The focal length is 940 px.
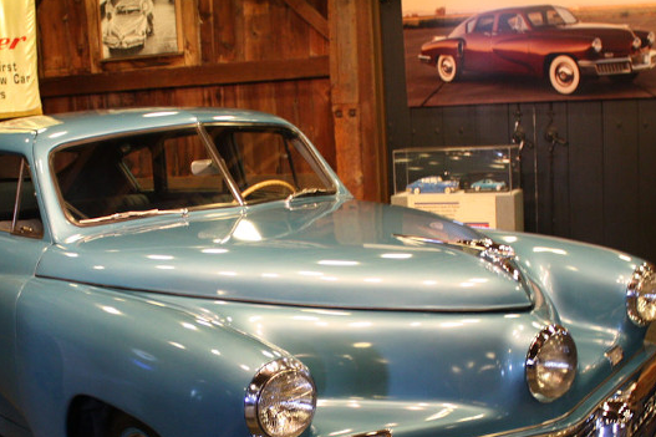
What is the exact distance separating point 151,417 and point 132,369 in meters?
0.15

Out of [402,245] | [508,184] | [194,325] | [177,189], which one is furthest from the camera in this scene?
[508,184]

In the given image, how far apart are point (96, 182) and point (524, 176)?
3.75 meters

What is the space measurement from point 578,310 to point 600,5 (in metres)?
3.36

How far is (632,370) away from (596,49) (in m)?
3.54

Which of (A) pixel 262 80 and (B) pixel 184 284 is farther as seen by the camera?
(A) pixel 262 80

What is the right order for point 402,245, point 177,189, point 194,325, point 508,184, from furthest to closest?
point 508,184, point 177,189, point 402,245, point 194,325

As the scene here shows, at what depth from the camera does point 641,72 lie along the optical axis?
243 inches

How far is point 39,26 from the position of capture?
756 centimetres

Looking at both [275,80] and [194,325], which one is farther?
[275,80]

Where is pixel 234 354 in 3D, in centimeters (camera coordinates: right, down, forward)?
(-24, 34, 235)

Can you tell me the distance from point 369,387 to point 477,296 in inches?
16.4

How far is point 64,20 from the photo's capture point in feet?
24.4

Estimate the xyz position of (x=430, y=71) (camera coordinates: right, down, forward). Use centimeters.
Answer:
(70, -101, 659)

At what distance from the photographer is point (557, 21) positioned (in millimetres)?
6227

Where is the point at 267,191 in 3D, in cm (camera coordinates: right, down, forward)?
(-25, -11, 381)

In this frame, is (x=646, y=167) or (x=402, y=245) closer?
(x=402, y=245)

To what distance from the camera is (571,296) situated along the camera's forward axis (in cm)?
334

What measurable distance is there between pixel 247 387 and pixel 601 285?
5.13ft

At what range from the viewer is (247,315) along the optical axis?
8.97ft

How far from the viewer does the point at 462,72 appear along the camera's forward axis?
6501 millimetres

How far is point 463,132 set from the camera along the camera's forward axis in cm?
658

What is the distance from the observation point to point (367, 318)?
2.71 m
